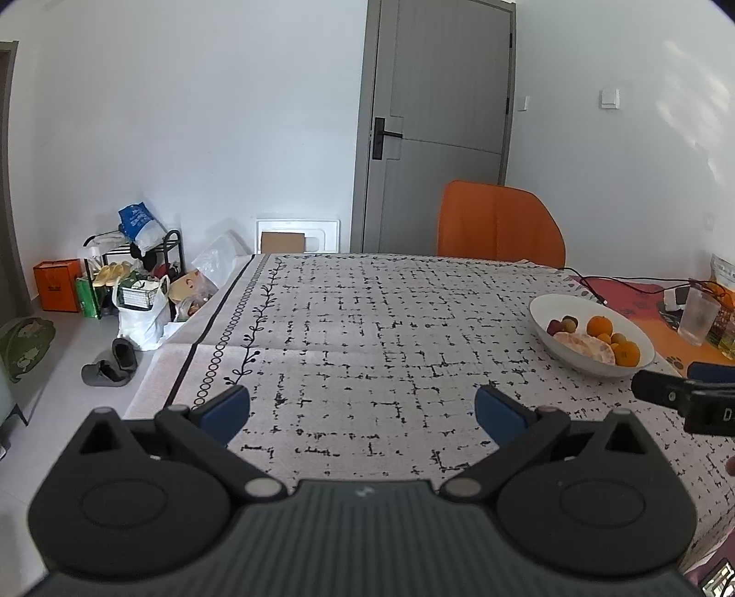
larger camera distance the surface at (439, 31) or the surface at (508, 425): the surface at (439, 31)
distance from the surface at (160, 251) to the surface at (439, 31): 7 ft
the surface at (160, 251) farther than the surface at (190, 335) by: 4 ft
the surface at (538, 86) depth (from camera): 4 ft
depth of the surface at (467, 233): 3 ft
